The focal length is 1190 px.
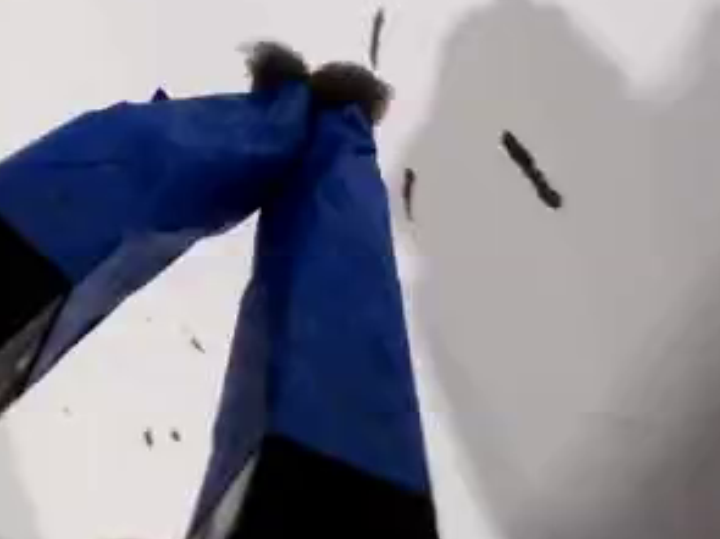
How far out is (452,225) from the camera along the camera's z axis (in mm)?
225

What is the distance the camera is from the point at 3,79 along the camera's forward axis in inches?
11.89

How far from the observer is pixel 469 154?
0.736 ft

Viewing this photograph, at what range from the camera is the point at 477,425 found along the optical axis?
0.23 meters

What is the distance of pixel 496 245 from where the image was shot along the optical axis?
0.721 ft

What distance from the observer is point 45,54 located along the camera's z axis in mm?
291

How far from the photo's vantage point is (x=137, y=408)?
10.96 inches
